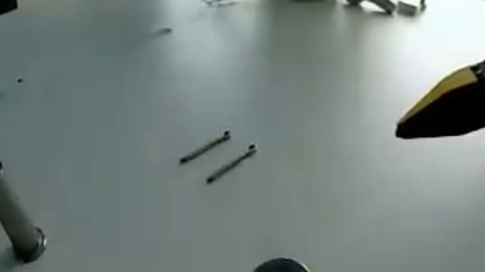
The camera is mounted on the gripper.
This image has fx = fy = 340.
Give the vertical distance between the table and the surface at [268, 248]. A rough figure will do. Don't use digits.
zero inches
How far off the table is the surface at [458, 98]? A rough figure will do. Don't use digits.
four inches
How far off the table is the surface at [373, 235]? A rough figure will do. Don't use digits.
zero inches
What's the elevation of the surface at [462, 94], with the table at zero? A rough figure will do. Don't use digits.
four inches
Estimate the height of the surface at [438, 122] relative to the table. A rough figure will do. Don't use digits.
four inches
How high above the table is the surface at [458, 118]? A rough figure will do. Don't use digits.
four inches
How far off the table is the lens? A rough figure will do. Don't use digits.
seven inches
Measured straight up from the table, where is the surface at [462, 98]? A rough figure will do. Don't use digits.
four inches
